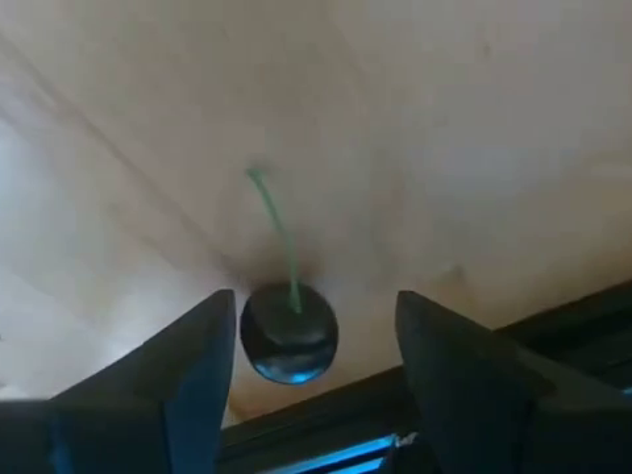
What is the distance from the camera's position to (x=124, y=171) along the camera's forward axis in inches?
3.29

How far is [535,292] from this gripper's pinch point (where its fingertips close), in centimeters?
5.5

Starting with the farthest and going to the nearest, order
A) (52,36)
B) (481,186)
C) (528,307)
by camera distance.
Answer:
(528,307), (481,186), (52,36)

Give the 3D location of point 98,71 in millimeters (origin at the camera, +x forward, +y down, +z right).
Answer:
(71, -29, -38)

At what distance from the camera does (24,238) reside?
0.090m

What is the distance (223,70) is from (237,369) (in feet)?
0.280

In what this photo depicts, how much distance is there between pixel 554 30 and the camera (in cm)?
7.4

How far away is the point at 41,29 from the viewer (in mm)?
67

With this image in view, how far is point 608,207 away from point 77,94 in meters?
0.112

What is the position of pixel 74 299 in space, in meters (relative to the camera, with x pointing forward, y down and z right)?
(0.104, 0.016, -0.062)

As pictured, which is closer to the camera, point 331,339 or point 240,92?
point 240,92

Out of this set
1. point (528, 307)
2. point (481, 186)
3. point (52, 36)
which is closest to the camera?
point (52, 36)

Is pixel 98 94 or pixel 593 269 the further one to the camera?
pixel 593 269

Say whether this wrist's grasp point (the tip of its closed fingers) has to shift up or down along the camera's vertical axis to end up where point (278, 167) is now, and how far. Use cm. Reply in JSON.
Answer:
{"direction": "up", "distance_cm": 3.3}

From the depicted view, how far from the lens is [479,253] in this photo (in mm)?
105

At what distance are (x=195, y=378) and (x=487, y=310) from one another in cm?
8.3

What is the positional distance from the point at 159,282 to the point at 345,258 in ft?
0.151

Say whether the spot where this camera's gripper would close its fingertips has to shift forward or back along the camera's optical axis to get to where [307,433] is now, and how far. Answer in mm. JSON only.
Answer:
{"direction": "forward", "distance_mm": 24}

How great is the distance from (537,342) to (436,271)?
1.46 inches

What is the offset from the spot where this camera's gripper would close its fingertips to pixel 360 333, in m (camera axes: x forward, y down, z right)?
(0.010, 0.008, 0.009)

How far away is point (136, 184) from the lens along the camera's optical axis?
8.6cm

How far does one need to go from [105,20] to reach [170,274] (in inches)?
2.23

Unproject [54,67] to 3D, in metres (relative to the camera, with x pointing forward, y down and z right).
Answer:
(0.070, -0.029, -0.045)

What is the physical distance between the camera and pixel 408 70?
0.250 ft

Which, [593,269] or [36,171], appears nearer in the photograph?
[36,171]

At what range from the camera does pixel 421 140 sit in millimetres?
85

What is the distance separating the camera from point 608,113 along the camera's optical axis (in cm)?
8.4
